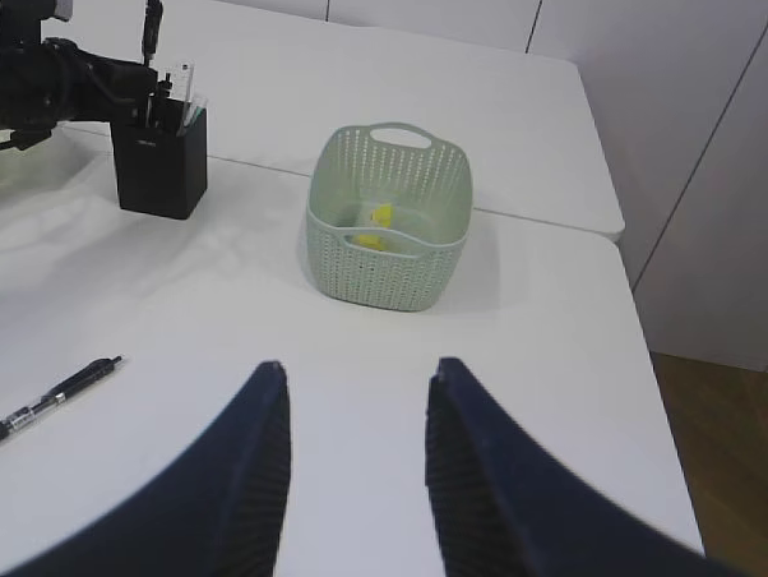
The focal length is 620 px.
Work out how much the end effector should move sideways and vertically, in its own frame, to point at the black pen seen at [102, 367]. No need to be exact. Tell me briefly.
It's 19 cm left and 22 cm down.

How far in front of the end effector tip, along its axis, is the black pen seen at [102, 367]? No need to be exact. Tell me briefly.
Roughly 32 cm ahead of the tips.

